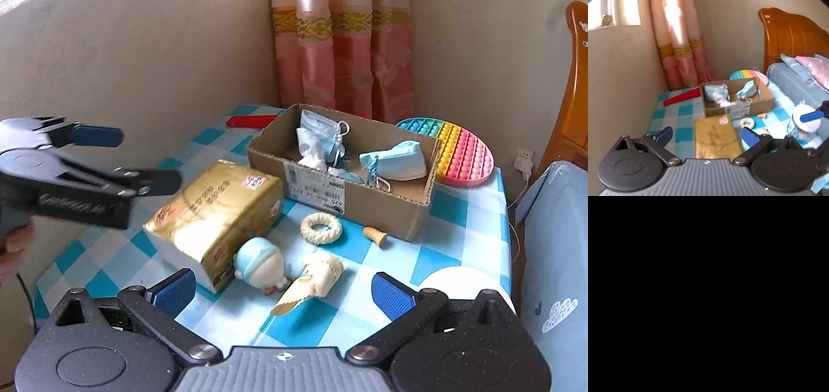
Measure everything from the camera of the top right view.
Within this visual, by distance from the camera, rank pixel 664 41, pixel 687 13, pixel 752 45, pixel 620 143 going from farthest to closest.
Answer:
pixel 752 45, pixel 664 41, pixel 687 13, pixel 620 143

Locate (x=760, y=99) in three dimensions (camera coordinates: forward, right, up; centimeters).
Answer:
(39.5, 20.2, 0.7)

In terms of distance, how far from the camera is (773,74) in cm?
93.5

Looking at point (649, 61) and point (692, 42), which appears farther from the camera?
point (692, 42)

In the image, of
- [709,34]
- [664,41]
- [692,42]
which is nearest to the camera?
[664,41]

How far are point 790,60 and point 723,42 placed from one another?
71.3 centimetres

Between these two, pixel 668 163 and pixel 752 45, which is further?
pixel 752 45

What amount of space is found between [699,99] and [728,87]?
0.125 meters

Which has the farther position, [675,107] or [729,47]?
[729,47]

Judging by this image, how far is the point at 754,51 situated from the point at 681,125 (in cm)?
115.4

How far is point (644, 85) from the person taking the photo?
37.7 cm

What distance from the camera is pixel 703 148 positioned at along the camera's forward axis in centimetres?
21.5

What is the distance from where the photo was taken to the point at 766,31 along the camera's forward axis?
0.829 metres

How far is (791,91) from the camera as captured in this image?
27.99 inches

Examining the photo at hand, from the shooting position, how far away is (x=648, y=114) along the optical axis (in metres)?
0.378

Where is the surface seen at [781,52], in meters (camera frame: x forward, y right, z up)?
(0.906, 0.785, 0.521)

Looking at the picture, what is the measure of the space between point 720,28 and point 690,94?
2.808 feet

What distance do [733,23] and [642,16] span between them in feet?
2.930

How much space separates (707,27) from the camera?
91.4 centimetres

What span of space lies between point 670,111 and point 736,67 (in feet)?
3.302

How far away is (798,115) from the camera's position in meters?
0.226

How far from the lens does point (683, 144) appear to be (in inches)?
11.62

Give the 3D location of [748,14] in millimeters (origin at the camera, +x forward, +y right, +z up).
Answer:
(834, 427, 899)
